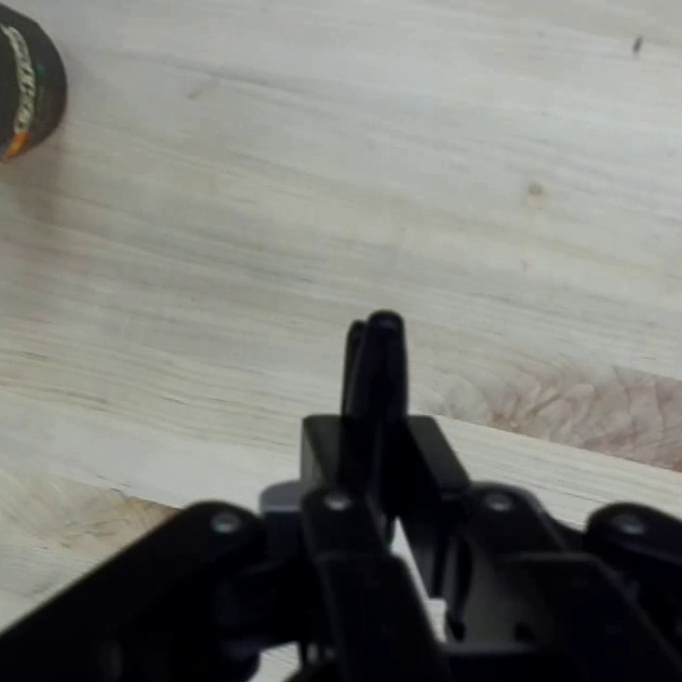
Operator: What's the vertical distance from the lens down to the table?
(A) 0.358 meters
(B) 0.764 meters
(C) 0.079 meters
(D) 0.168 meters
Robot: A
